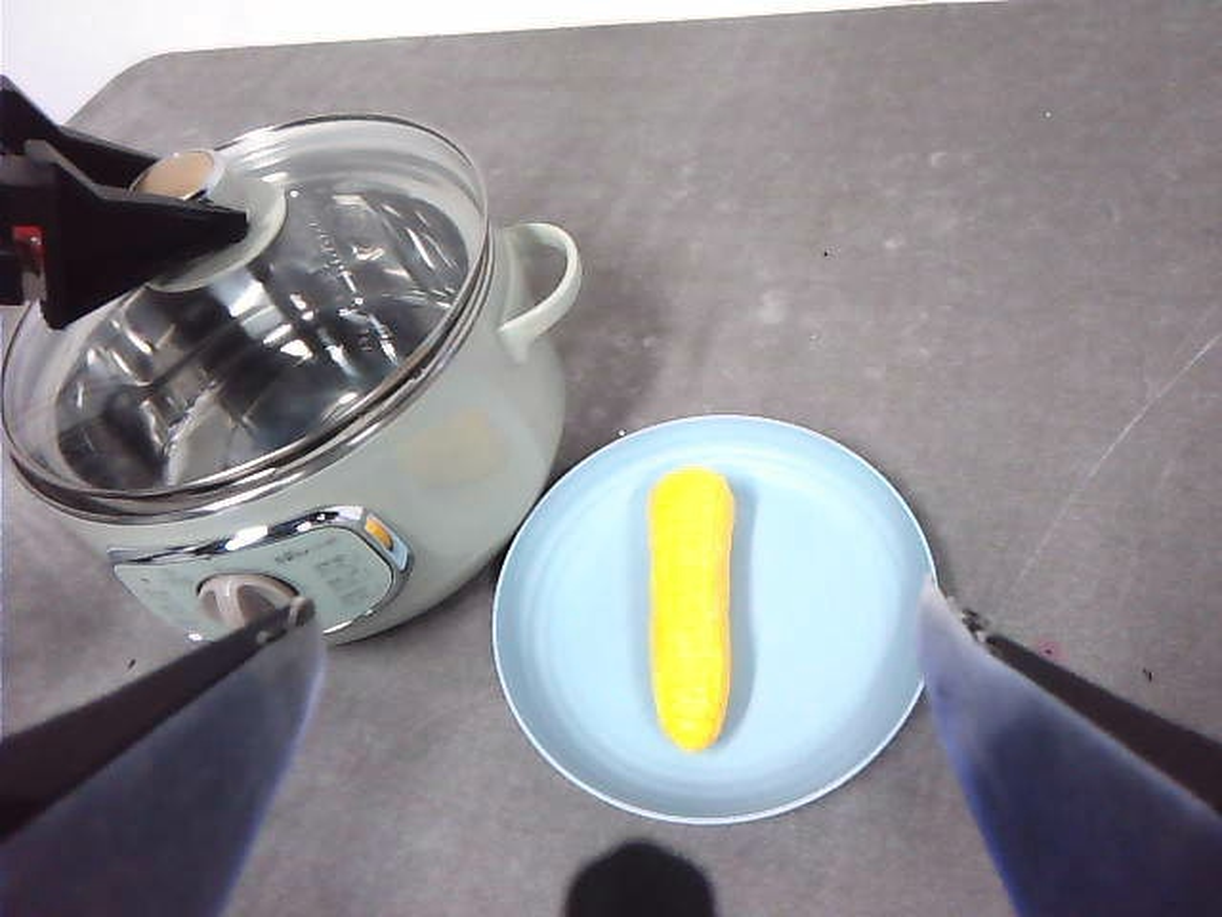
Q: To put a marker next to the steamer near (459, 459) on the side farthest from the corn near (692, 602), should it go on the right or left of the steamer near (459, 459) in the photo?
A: Left
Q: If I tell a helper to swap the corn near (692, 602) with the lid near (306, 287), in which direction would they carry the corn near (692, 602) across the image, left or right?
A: Left
